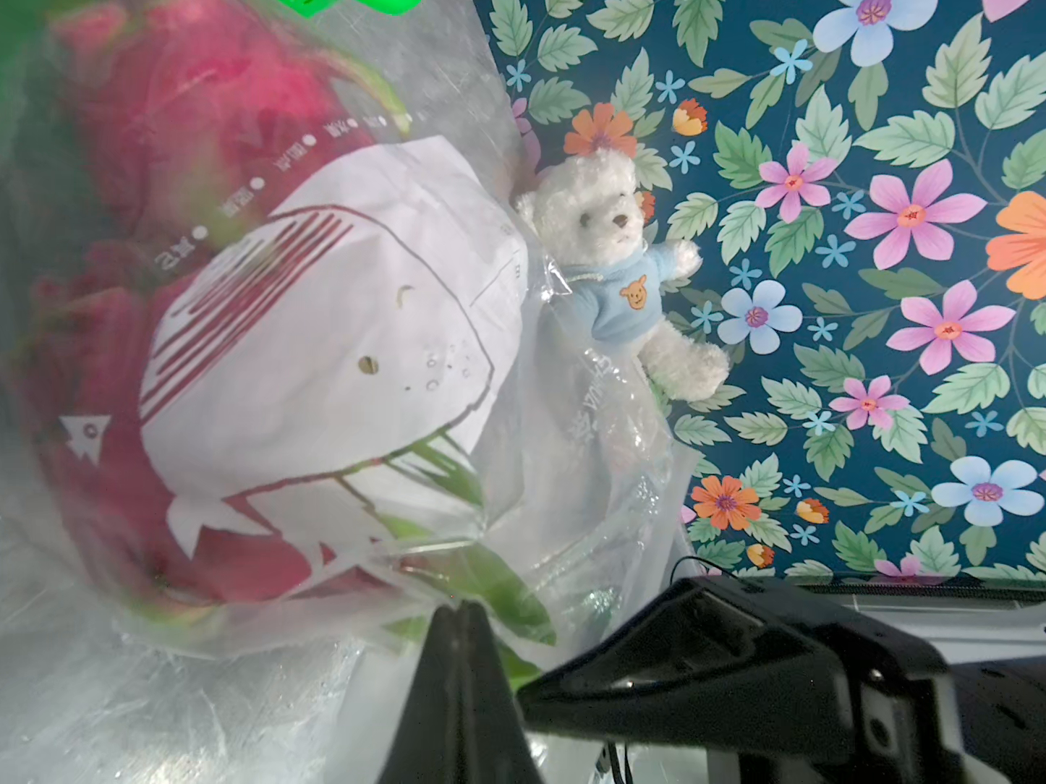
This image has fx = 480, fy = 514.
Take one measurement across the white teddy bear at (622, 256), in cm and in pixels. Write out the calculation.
Physical size ≈ 31.3 cm
Edge pixels: (563, 162), (710, 395)
Apparent size = √((710 - 563)² + (395 - 162)²) = 275 px
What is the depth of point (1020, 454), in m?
0.538
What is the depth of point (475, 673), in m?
0.074
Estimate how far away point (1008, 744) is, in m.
0.122
